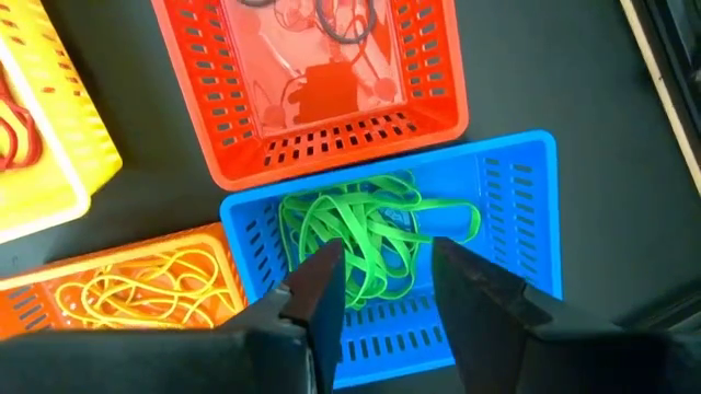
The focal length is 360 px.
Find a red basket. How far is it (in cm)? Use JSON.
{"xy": [308, 104], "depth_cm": 20.0}
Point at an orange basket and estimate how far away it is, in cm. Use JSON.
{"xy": [33, 312], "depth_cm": 21.3}
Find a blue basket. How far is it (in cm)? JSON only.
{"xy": [497, 171], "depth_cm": 20.1}
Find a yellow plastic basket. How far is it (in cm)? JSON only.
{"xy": [47, 190], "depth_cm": 20.1}
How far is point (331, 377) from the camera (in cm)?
8.3
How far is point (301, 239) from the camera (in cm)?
19.9
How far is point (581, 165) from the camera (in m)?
0.222
